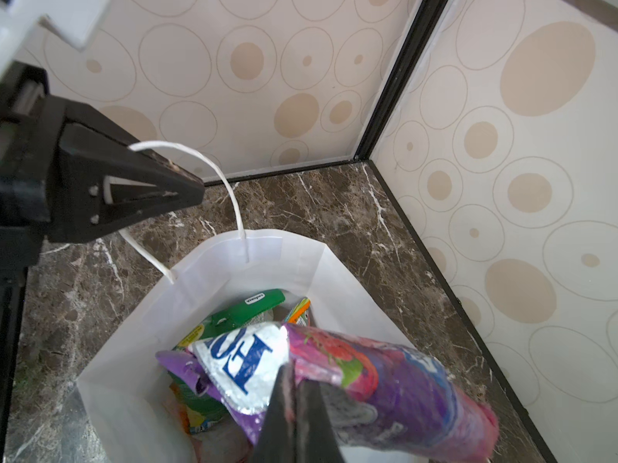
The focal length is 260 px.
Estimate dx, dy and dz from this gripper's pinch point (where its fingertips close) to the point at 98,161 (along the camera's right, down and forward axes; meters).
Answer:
(-0.102, -0.083, 0.033)

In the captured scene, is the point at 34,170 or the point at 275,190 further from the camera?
the point at 275,190

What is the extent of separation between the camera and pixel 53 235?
138mm

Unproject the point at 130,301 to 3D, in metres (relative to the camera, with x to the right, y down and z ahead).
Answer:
(-0.288, 0.106, 0.405)

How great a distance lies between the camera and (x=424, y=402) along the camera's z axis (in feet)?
0.321

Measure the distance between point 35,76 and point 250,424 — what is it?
20.6cm

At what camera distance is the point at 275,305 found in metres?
0.302

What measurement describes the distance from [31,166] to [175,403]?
11.70 inches

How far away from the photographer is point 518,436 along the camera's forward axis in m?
0.437

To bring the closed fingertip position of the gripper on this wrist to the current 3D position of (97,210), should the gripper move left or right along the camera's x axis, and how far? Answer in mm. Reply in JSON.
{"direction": "left", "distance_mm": 118}

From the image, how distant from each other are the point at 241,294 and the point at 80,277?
0.318m

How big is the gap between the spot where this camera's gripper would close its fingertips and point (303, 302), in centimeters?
23.6

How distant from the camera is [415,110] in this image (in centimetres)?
56.9

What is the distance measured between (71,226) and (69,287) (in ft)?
1.204

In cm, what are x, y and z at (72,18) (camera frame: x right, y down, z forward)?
(-8.6, -7.2, 8.9)

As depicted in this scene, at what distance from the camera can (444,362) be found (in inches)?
18.58

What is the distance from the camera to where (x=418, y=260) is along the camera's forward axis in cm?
56.7

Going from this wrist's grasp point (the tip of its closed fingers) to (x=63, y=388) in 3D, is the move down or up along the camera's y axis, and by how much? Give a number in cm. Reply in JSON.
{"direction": "down", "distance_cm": 15.0}

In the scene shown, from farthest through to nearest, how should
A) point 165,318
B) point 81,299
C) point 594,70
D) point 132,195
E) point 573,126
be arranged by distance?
point 81,299 > point 573,126 > point 594,70 > point 165,318 > point 132,195

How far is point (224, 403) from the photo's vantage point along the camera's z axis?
0.091 meters

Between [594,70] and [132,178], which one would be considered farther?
[594,70]

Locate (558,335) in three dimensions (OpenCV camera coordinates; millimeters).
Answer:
(384, 151, 421)

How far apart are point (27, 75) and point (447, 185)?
59.4 cm

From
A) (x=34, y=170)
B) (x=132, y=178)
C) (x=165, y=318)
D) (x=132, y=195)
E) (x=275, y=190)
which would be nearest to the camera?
(x=34, y=170)

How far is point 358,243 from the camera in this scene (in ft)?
1.827

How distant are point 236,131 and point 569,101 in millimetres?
526
